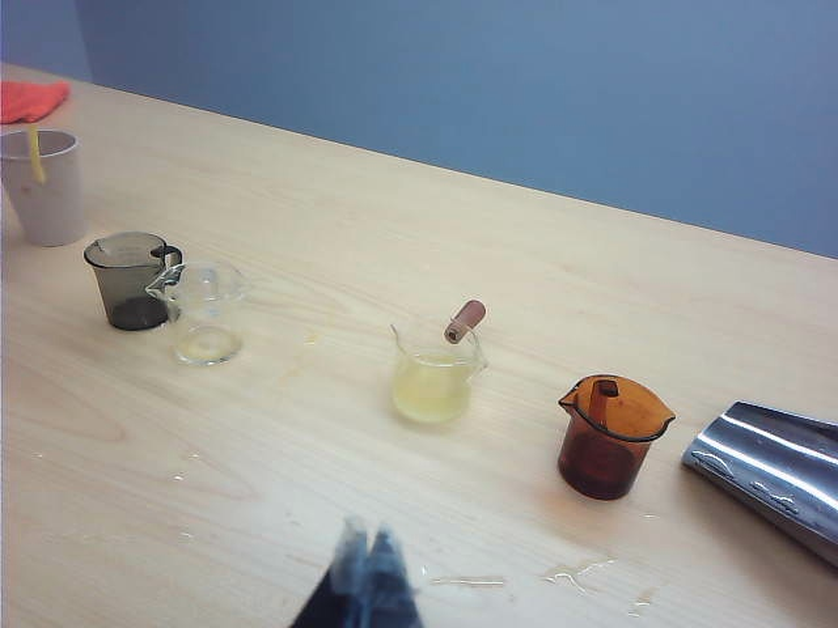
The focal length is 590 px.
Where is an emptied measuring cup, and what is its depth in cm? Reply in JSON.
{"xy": [618, 415], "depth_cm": 38.0}
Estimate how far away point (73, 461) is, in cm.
37.4
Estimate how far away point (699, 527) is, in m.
0.38
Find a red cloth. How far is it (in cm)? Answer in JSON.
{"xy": [24, 101], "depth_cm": 84.5}
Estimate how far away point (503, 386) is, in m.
0.47
